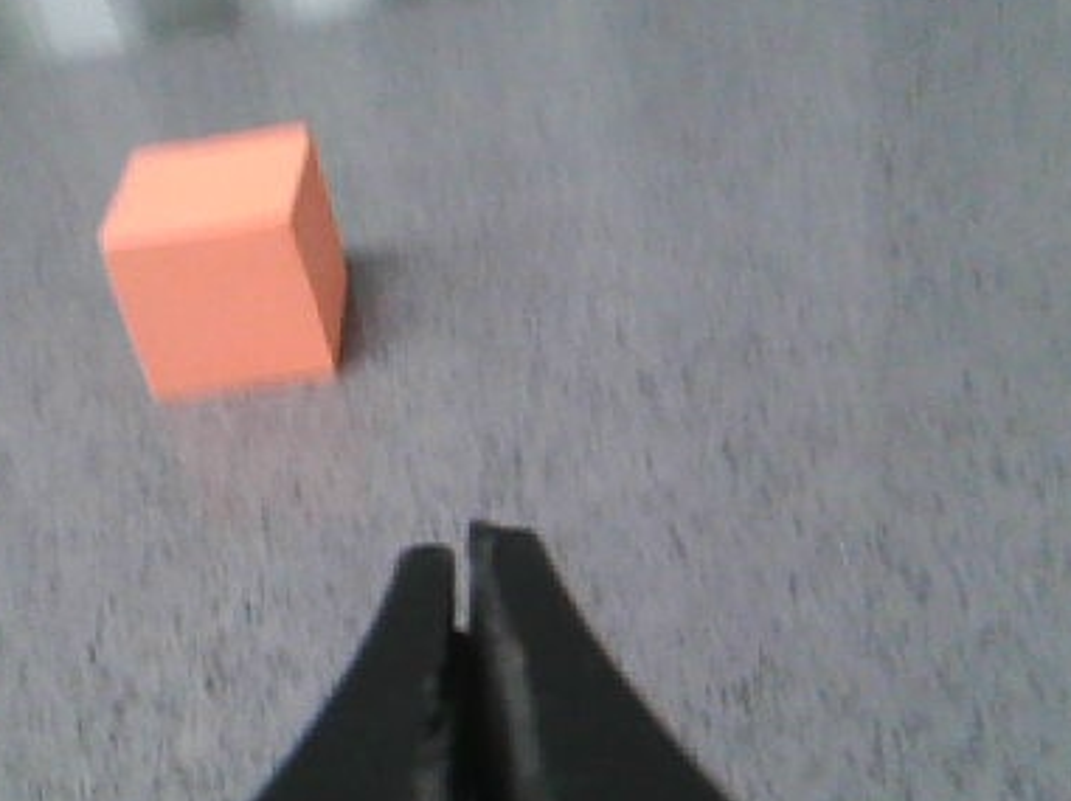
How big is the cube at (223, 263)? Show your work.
Actual size ≈ 8.4 cm
Edge pixels: (204, 140), (243, 387)
Apparent size = √((243 − 204)² + (387 − 140)²) = 250 px
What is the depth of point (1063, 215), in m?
0.45
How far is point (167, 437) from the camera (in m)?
0.43
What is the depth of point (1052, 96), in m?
0.52
